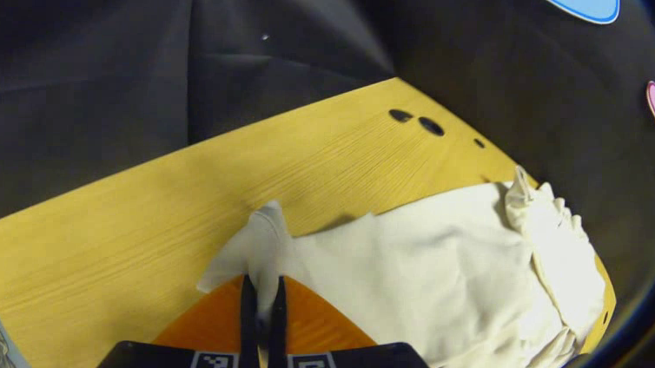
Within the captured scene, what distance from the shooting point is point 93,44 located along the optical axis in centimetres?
30.1

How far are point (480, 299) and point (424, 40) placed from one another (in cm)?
48.0

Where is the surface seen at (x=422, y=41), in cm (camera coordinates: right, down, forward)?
(19.7, -29.6, 44.5)

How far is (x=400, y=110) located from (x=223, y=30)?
1.250ft

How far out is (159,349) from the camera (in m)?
0.060

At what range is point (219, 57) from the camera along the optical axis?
0.474 meters

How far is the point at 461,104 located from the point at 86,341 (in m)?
0.665

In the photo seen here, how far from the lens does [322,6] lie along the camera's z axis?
0.439m

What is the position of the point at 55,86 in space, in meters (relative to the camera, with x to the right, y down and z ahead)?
(-0.488, -0.198, 0.292)

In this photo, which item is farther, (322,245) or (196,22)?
(196,22)

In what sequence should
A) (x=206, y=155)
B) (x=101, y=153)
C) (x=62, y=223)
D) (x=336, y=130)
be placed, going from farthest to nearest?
1. (x=101, y=153)
2. (x=336, y=130)
3. (x=206, y=155)
4. (x=62, y=223)

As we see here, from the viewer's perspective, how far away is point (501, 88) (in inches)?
16.23

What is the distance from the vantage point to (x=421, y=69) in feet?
1.645

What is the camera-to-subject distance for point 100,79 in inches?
14.08

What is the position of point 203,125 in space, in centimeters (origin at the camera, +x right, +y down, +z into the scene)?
(-27.6, -14.9, 56.7)

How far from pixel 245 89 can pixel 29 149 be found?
20.07 inches

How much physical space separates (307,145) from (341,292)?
19.9 cm

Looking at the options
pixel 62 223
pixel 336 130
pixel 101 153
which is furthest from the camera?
pixel 101 153

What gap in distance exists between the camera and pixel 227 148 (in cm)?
28.6

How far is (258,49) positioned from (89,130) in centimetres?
41.0

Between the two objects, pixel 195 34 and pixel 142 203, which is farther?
pixel 195 34

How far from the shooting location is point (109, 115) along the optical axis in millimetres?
419

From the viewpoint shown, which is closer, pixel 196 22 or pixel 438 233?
pixel 438 233
